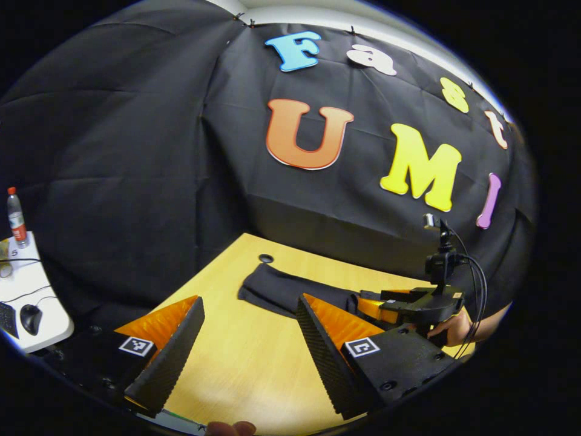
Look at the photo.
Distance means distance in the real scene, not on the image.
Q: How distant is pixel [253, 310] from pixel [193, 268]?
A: 58.7 centimetres
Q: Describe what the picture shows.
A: A pair of black and orange gripper jaws points toward a light wooden table holding dark fabric, with another gripper at the right and colorful letters on a black curtain behind.
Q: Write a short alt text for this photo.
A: Fisheye view of grippers over a wooden table with a folded black cloth, in front of a black backdrop with colorful letters.
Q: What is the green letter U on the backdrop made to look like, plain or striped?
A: The U is orange, not green, and it's plain.
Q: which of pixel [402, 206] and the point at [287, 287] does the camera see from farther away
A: pixel [402, 206]
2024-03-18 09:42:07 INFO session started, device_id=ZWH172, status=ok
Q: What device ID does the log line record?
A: ZWH172
